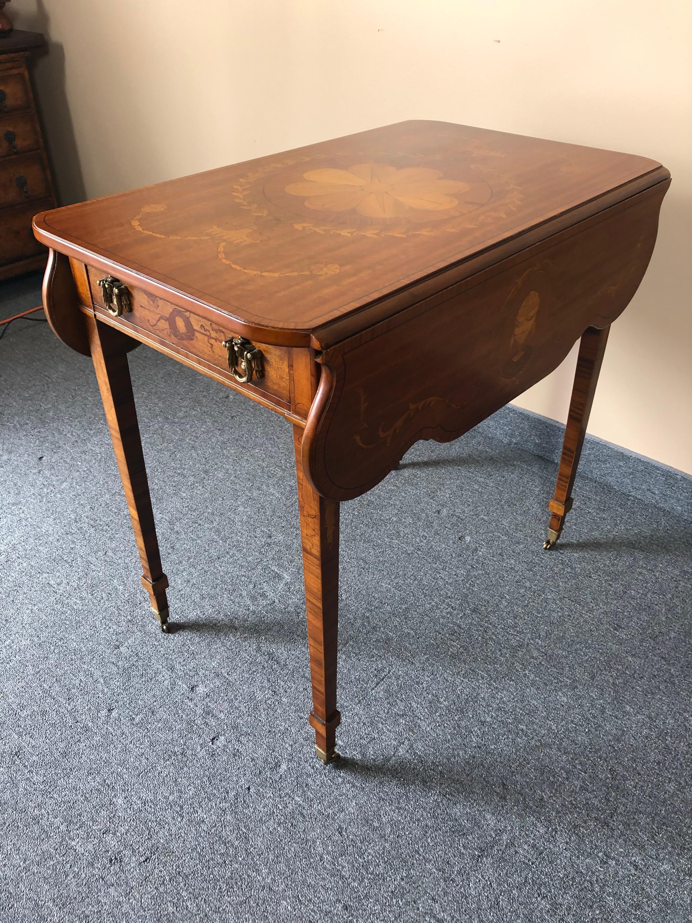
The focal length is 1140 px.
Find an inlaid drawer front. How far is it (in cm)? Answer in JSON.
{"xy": [192, 336], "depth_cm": 166.3}
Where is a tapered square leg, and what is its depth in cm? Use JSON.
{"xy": [321, 604], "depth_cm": 177.2}
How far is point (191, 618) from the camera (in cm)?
224.7
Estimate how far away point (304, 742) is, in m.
1.99
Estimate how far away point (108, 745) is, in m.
1.98
